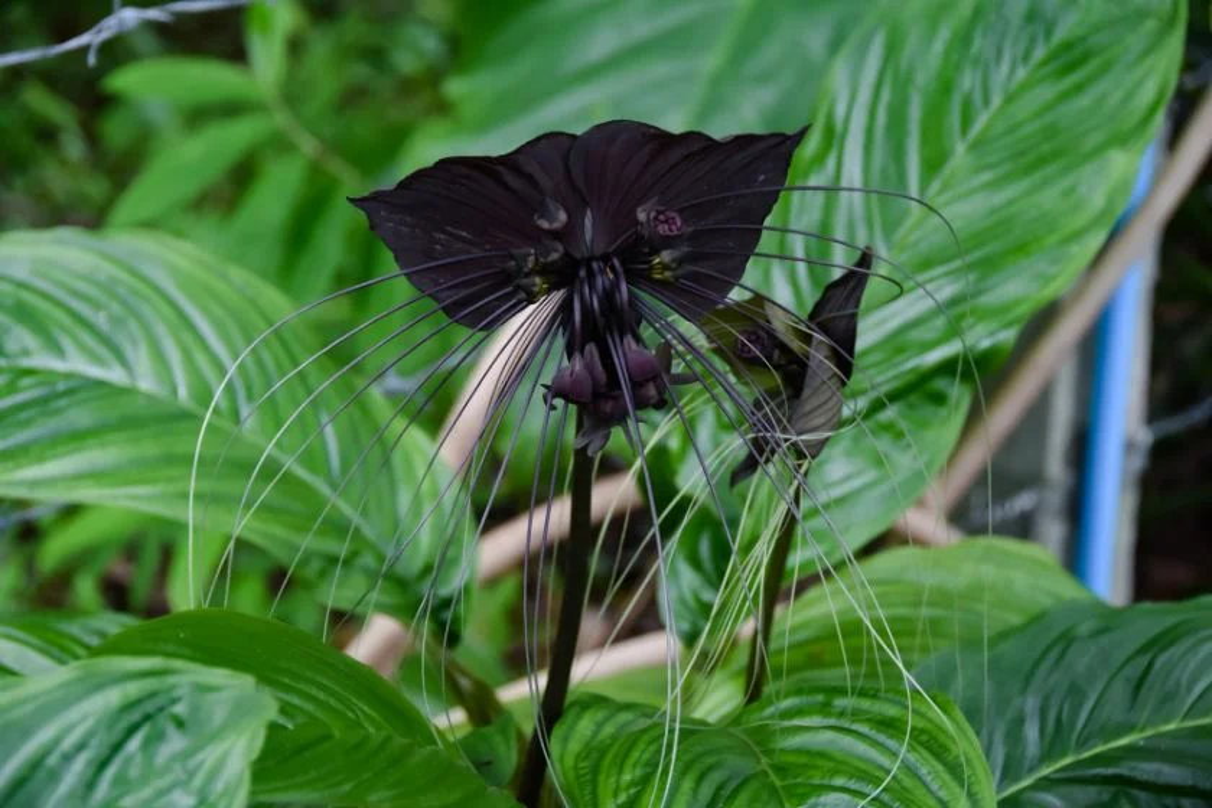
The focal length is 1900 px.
The flower stem at x=771, y=602 to the dark purple flower at x=587, y=243, how far (inches)?
Measured in 3D, the distance from the flower stem at x=771, y=602 to the dark purple flower at x=587, y=243 is 7.7 inches.

Is it more than 10 inches from the camera to the flower stem at x=771, y=602? Answer yes or no.
yes

What's the spatial distance between the blue pipe at x=1110, y=414 and the spot at x=65, y=331 (inches)?
The Euclidean distance from the blue pipe at x=1110, y=414 to the spot at x=65, y=331 measures 28.7 inches.

How far is the dark purple flower at x=587, y=243 from me, looking through this camera (inches)?
The dark purple flower at x=587, y=243 appears at a camera distance of 25.5 inches.

What depth would a depth sensor at the camera report for the green leaf at x=901, y=616 (inches)?
The green leaf at x=901, y=616 appears at a camera distance of 35.6 inches.

please estimate depth for the blue pipe at x=1110, y=414
Report lengths in inches.
The blue pipe at x=1110, y=414 sits 50.5 inches from the camera.

Please report the distance between the lens and the spot at x=693, y=257. Report lengths in inches.
Measured from the camera, the spot at x=693, y=257 is 26.2 inches away.

Estimate the distance between the camera and the spot at x=65, y=331. Report lengths in inches.
The z-distance from the camera to the spot at x=65, y=331 is 33.3 inches.

